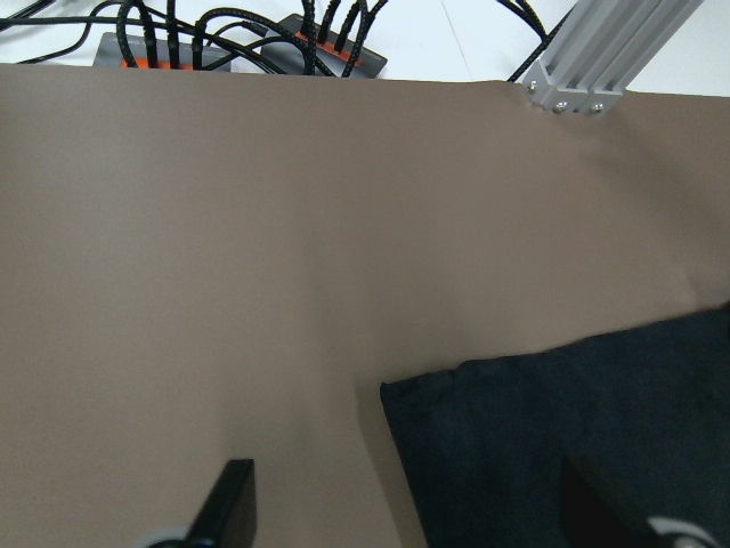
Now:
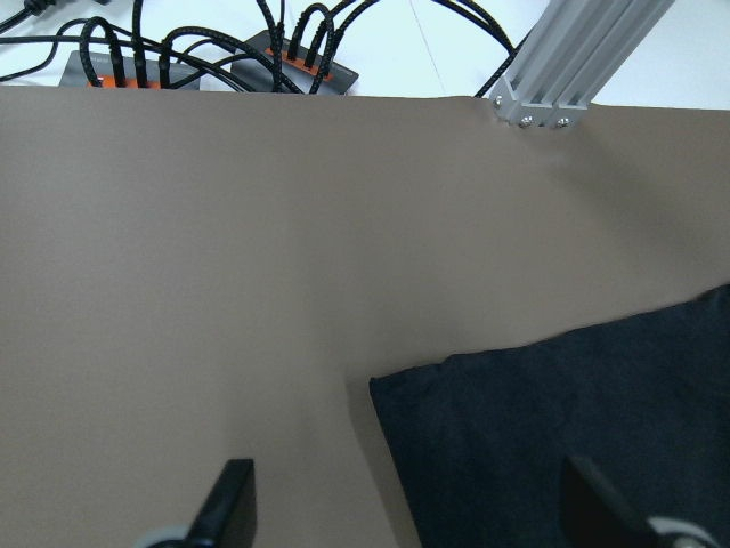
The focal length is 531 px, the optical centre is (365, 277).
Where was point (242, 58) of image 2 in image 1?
[272, 41]
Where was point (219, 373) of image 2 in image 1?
[257, 354]
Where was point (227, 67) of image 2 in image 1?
[258, 50]
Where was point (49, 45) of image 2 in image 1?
[82, 26]
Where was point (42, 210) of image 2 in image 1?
[81, 190]
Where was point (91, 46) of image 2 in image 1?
[127, 27]
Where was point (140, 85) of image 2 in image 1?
[173, 66]
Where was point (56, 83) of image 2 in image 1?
[90, 64]
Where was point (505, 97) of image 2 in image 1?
[540, 82]
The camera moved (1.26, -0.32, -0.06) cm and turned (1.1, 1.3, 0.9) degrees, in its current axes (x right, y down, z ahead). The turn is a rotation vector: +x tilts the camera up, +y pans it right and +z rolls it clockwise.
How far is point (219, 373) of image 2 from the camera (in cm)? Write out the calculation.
Match in image 1: (257, 354)
Lens distortion: small
Without the rotation = (257, 354) rotated by (-1.1, -1.3, -0.9) degrees = (245, 367)
Shift in x = 245 - 219 = 26 px
Pixels from centre = 245 - 365 = -120 px
Depth = (focal length · move right - pixels from centre · move ahead) / shift = (531 · 1.26 - (-120) · (-0.06)) / 26 = (669.06 - 7.2) / 26 = 661.86 / 26 = 25.5 cm
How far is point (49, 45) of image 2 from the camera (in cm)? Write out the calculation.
Match in image 1: (82, 26)
Lens distortion: small
Without the rotation = (82, 26) rotated by (-1.1, -1.3, -0.9) degrees = (65, 40)
Shift in x = 65 - 49 = 16 px
Pixels from centre = 65 - 365 = -300 px
Depth = (focal length · move right - pixels from centre · move ahead) / shift = (531 · 1.26 - (-300) · (-0.06)) / 16 = (669.06 - 18) / 16 = 651.06 / 16 = 40.7 cm
